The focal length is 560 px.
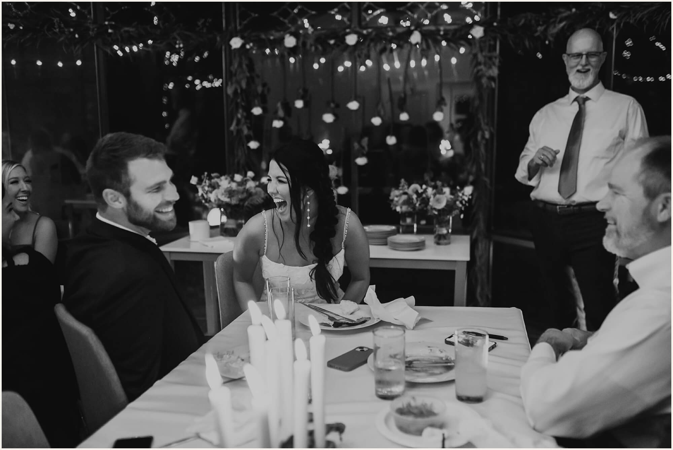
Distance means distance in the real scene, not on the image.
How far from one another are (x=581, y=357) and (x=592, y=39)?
279 centimetres

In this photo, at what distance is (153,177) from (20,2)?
3.83 meters

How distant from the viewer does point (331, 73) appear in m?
4.74

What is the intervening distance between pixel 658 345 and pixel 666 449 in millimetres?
230

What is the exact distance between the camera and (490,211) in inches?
178

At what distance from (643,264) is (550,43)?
3391mm

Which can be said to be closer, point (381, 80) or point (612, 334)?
point (612, 334)

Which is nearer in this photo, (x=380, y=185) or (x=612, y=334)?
(x=612, y=334)

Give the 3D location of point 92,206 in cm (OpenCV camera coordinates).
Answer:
(-219, -17, 505)

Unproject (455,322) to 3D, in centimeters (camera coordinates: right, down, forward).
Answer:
(41, 33, 193)

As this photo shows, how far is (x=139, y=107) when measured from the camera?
5.02 m

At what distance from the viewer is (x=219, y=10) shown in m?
4.78

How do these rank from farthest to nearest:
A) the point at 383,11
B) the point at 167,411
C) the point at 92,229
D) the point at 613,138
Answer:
the point at 383,11, the point at 613,138, the point at 92,229, the point at 167,411

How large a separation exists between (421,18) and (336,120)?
106cm

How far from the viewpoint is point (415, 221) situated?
388 centimetres

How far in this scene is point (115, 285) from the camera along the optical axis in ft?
5.48

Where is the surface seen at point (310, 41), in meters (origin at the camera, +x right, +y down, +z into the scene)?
(-0.21, -1.47, 4.52)

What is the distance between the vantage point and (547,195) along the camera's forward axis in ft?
11.4

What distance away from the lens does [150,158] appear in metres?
1.89

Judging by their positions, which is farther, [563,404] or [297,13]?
[297,13]

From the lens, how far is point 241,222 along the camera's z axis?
3936 mm

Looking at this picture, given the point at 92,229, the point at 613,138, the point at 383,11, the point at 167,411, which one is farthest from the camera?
the point at 383,11

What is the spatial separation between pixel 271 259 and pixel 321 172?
1.58 ft
